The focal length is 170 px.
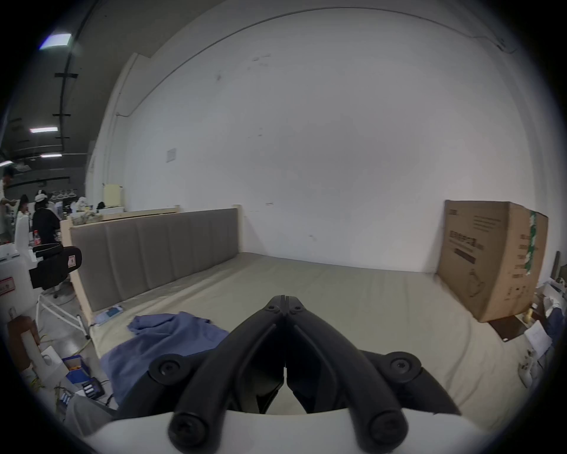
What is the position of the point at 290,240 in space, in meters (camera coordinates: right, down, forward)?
(0.049, 0.096, 1.204)

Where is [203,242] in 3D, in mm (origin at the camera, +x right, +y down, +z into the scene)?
(-489, 93, 956)

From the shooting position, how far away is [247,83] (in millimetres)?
1151

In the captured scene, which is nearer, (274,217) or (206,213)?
(206,213)

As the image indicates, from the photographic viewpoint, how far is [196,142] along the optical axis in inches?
56.43

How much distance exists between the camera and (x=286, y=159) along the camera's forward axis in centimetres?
113.2

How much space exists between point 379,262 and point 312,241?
485 millimetres

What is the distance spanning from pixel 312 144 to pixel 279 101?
48.7 centimetres

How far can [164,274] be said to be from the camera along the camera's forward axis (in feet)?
2.29

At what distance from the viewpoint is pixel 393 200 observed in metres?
0.91

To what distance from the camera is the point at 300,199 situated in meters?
1.14

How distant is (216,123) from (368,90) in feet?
4.35

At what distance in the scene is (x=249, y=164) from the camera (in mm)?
1244

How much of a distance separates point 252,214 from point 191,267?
61.0cm

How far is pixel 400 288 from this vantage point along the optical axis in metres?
0.69

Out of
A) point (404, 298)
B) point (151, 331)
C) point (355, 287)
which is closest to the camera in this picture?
point (151, 331)

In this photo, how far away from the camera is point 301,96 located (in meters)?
1.01

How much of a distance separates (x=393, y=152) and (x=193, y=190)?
5.729 ft

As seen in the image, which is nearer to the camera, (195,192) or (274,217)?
(274,217)

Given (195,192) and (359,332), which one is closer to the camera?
(359,332)

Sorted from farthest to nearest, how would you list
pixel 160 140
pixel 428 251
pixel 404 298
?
pixel 160 140, pixel 428 251, pixel 404 298

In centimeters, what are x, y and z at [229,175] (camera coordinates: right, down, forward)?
(-45.3, -44.1, 133.0)

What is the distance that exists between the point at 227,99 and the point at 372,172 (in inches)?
56.61
